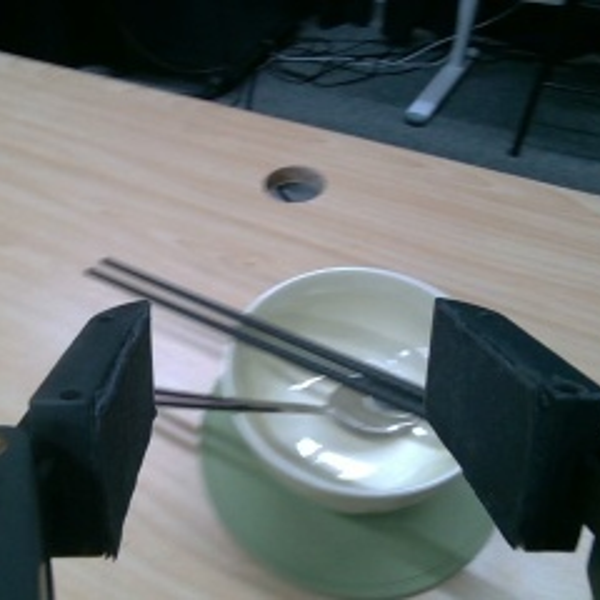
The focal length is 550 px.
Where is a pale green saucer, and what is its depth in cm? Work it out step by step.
Location: (383, 556)
Edge pixels: (207, 485), (470, 557)
Size in the image = √((470 - 207)² + (557 - 485)²) = 273 px
Physical size ≈ 12.9 cm
Distance = focal length · physical size / size in the image = 550 · 12.9 / 273 = 26.0 cm
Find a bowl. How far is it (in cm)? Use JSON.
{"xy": [356, 308], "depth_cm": 28.9}
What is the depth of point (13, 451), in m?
0.063
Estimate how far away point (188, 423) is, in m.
0.307
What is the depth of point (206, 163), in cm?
47.3
